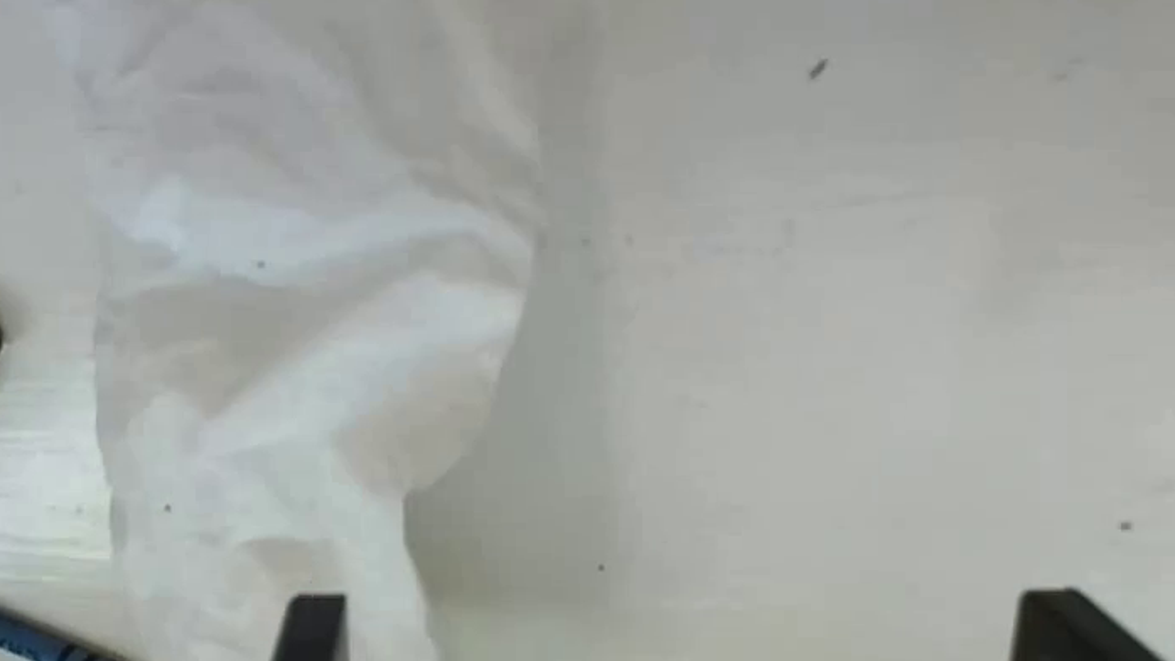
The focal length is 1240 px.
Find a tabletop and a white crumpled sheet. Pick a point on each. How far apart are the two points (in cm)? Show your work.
Tabletop: pixel (884, 363), depth ≈ 22.6 cm
White crumpled sheet: pixel (314, 260), depth ≈ 22.0 cm
Gap in the image plane ≈ 10.5 cm
Depth gap = 22.6 - 22.0 = 0.6 cm
Distance = sqrt(gap in the image plane^2 + depth gap^2) = sqrt(10.5^2 + 0.6^2) = 10.5 cm
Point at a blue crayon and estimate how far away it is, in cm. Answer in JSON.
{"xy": [9, 633], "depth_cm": 33.9}
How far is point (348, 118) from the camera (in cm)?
21.4
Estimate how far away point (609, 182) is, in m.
0.226
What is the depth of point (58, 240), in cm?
27.2
